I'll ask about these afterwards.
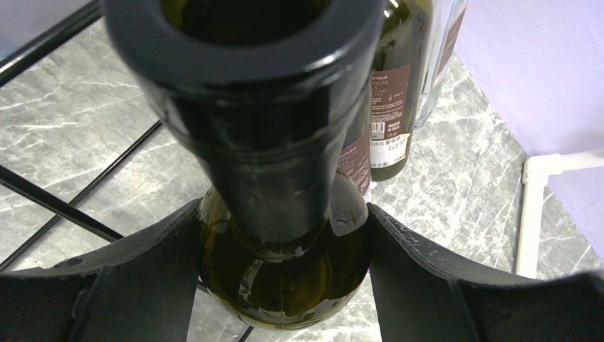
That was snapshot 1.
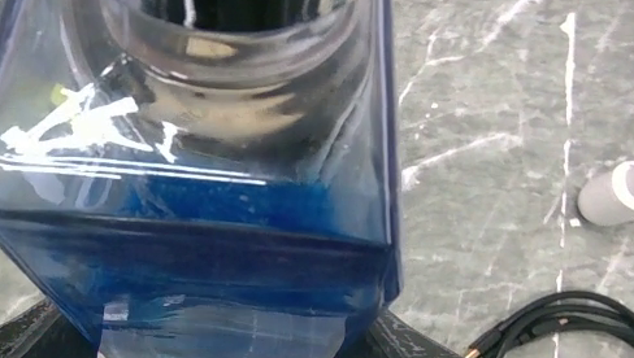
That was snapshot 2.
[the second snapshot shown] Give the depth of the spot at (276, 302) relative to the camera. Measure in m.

About 0.081 m.

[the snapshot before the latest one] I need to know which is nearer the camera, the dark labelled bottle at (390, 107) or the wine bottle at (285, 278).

The wine bottle.

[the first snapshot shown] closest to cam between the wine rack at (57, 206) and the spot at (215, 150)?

The spot at (215, 150).

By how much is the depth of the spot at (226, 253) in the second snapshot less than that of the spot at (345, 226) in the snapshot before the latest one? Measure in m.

0.055 m.

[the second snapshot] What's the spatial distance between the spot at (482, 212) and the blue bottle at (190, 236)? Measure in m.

About 0.366 m.

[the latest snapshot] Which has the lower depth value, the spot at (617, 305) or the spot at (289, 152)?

The spot at (289, 152).

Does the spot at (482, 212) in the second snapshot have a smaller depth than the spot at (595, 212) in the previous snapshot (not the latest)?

Yes.

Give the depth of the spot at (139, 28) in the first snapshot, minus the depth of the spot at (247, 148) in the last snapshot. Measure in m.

-0.022 m.

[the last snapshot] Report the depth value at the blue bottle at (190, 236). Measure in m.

About 0.064 m.

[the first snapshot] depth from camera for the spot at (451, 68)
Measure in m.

About 0.473 m.

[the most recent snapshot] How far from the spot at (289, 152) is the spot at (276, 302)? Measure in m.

About 0.024 m.

